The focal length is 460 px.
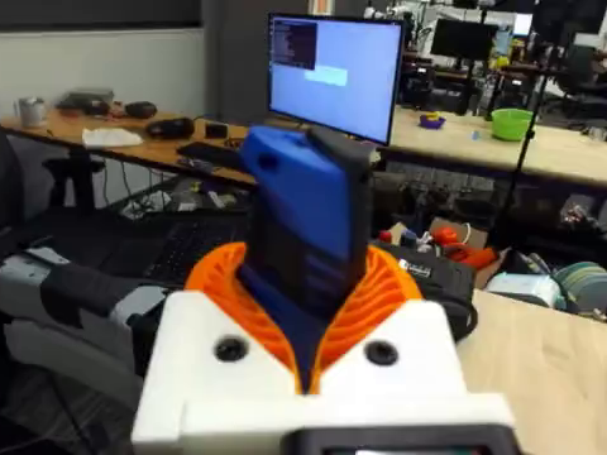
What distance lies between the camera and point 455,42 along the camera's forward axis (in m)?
4.669

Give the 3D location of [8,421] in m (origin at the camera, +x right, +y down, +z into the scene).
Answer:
(-0.959, 0.631, 1.479)

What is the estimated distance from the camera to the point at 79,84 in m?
2.296

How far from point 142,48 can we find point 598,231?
2.634 metres

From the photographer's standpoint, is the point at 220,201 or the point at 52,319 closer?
the point at 52,319

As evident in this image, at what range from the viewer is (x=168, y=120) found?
1.906 meters

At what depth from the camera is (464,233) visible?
1259 mm

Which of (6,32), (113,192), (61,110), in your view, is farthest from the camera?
(113,192)

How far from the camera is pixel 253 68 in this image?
307.3 cm

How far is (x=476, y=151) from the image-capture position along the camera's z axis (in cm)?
216.4

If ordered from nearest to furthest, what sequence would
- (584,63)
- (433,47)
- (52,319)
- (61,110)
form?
1. (52,319)
2. (61,110)
3. (433,47)
4. (584,63)

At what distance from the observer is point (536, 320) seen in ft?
2.713

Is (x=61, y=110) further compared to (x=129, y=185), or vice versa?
(x=129, y=185)

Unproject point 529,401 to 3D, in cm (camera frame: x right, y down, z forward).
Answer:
(30.9, 23.9, 64.8)

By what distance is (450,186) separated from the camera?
317.0 cm

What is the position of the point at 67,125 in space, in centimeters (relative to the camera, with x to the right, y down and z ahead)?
(-98.4, -42.6, 189.3)

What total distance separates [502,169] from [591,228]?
0.705 meters

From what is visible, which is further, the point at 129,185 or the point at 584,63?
the point at 584,63

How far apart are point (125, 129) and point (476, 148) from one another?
1592mm

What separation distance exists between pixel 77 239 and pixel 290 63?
3.351 feet

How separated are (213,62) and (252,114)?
45.1 cm

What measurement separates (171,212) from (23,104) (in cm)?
118.0

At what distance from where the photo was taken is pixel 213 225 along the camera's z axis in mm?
1018
